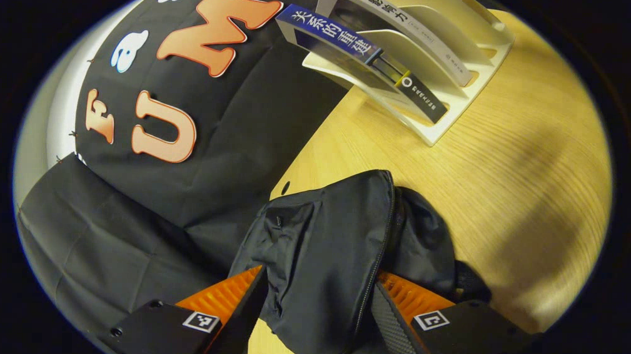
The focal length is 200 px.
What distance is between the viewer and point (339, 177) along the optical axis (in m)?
0.397

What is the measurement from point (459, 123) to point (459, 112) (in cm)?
1.9

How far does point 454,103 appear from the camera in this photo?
0.681 feet

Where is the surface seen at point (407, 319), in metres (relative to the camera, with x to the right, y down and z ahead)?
(0.045, 0.076, 0.064)

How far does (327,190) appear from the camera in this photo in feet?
1.098

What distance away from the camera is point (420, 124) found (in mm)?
253

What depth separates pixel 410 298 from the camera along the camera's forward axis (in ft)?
0.278

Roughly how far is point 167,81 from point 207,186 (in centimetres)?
53.9

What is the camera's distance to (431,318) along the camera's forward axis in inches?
2.19

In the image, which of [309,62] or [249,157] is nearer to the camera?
[309,62]

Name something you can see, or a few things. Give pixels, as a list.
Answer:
- schoolbag (324, 263)

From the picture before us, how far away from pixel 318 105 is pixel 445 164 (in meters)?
0.561

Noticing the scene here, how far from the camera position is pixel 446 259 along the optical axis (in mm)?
118

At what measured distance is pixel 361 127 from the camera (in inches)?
16.89

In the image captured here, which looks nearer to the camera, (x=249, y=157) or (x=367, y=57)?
(x=367, y=57)

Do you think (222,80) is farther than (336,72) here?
Yes

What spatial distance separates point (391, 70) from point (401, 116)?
6.6 cm

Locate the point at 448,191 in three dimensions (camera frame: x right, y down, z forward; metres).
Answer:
(0.137, 0.014, 0.172)
